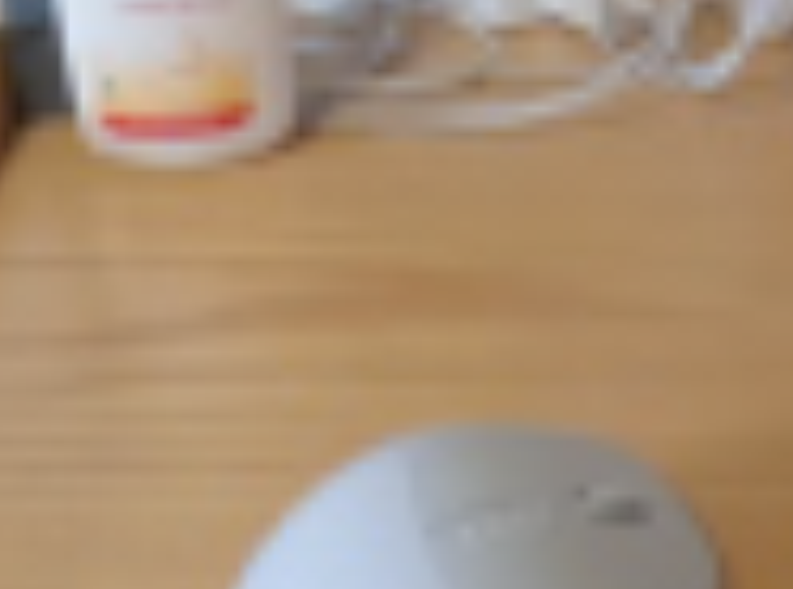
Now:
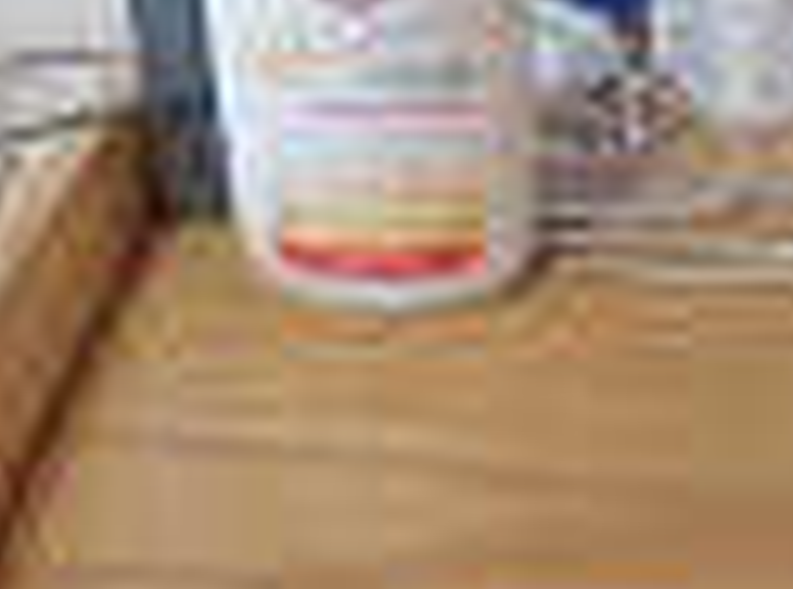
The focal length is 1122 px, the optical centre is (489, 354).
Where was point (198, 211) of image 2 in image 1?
[50, 108]
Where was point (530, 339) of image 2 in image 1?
[298, 182]
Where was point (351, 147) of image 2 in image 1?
[149, 34]
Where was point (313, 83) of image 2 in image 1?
out of view
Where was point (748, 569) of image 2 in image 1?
[440, 314]
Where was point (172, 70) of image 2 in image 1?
out of view
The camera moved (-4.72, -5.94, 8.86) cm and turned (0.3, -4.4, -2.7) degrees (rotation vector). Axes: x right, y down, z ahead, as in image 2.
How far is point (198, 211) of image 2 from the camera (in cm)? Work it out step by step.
Same point in image 1: (50, 108)
Lens distortion: too large to triangulate
Depth by eye ≈ 35.7 cm
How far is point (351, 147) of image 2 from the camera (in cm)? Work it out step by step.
Same point in image 1: (149, 34)
Lens distortion: too large to triangulate
Depth by eye ≈ 27.7 cm
